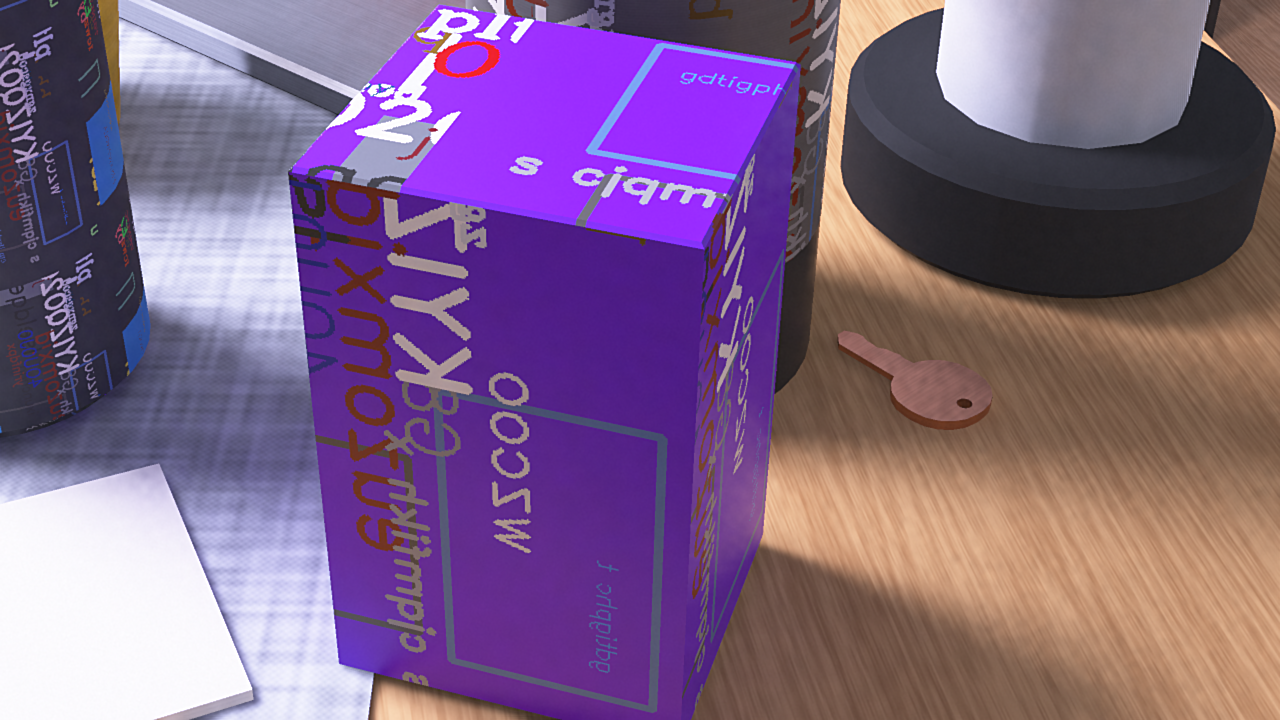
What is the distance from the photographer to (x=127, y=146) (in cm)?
56.9

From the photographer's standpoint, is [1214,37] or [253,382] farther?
[1214,37]

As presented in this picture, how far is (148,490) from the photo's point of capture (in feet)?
1.437

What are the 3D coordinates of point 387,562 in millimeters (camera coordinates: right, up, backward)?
(-50, -40, -376)

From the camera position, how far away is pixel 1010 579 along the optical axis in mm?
427

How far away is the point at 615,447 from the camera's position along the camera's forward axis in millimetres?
340

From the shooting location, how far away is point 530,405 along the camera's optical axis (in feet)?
1.117

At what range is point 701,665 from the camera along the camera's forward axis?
1.270 ft

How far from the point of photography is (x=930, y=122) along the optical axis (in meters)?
0.524

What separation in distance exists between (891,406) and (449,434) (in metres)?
0.161

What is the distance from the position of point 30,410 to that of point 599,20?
0.545 feet

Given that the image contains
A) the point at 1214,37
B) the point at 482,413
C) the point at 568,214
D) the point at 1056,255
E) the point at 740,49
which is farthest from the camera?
the point at 1214,37

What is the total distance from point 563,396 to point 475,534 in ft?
0.138

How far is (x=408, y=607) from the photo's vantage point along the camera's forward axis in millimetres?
381

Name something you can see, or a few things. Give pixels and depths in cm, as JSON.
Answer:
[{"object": "box", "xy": [546, 357], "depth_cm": 33.3}]

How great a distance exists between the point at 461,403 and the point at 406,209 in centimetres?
4.1

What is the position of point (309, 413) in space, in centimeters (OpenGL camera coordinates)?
(-8.2, -1.3, -46.7)

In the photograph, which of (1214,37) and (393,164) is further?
(1214,37)
